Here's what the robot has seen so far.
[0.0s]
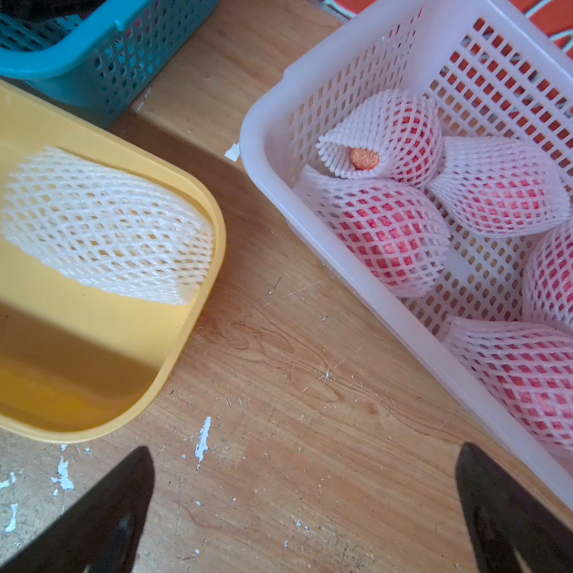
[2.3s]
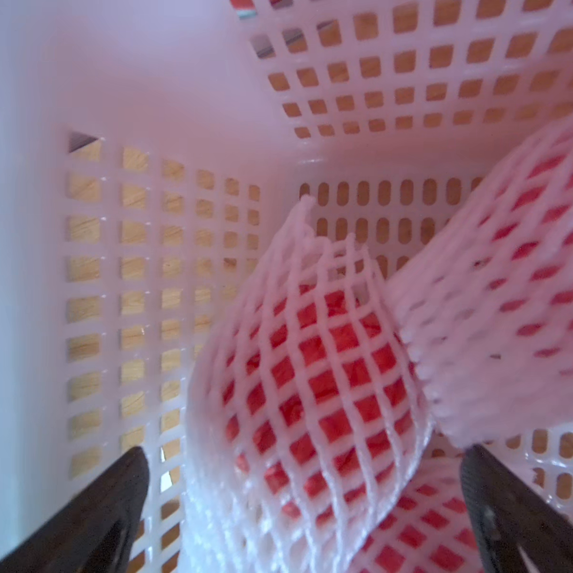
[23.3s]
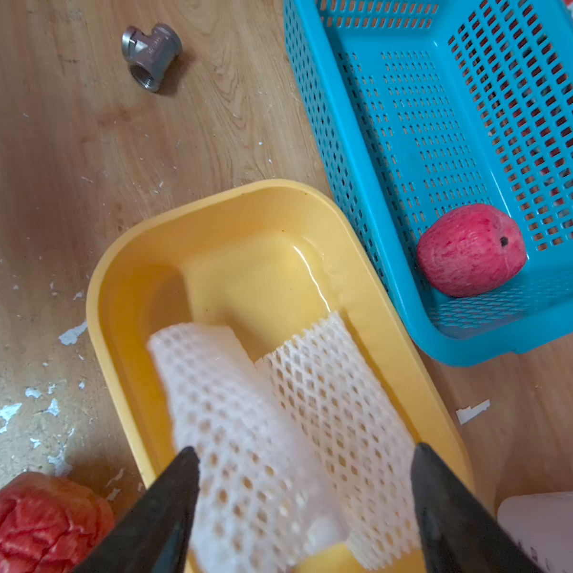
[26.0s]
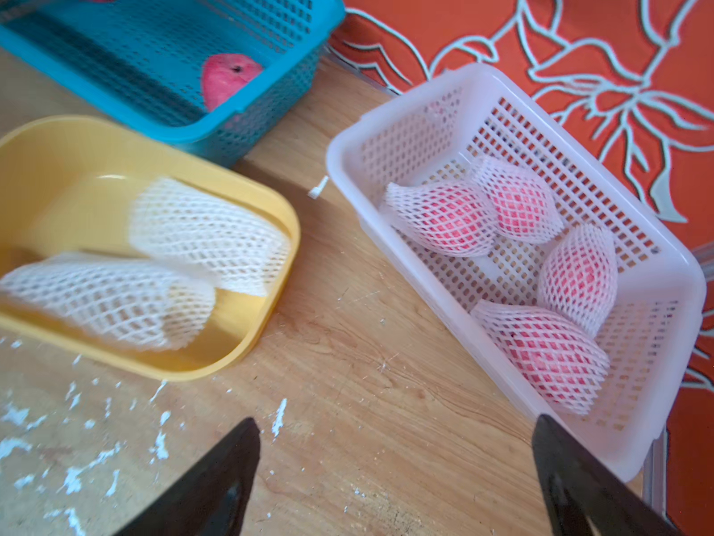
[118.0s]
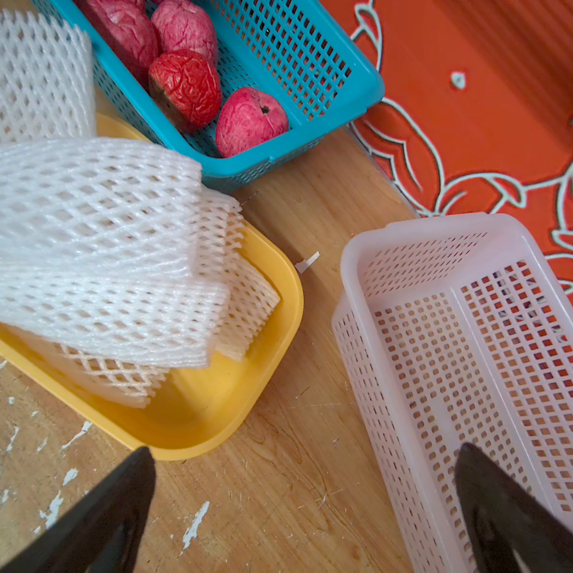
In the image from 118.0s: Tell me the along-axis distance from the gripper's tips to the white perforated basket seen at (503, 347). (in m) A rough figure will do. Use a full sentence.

In the gripper's forward direction, the gap from the tips to the white perforated basket seen at (503, 347) measures 0.26 m.

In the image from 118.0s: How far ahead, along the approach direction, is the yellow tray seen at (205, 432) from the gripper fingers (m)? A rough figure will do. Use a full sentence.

Measured along the approach axis, the fingertips are short of the yellow tray seen at (205, 432) by 0.09 m.

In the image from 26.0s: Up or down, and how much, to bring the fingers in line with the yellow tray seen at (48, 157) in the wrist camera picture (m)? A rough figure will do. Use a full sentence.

According to the wrist camera, the yellow tray seen at (48, 157) sits relative to the claw's center line at 0.05 m up.

